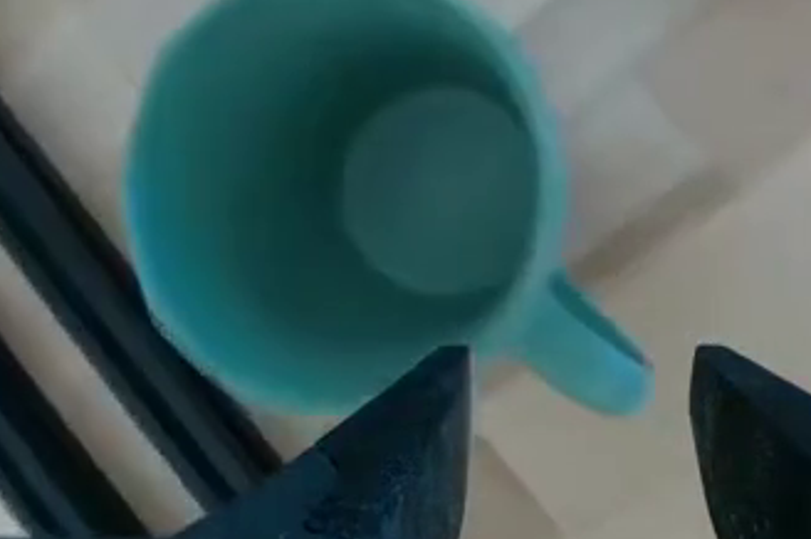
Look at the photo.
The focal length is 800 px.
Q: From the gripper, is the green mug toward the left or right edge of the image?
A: left
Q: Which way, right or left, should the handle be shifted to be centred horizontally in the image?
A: left
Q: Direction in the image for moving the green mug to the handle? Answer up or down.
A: down
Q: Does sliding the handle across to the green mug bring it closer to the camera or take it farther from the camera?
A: farther
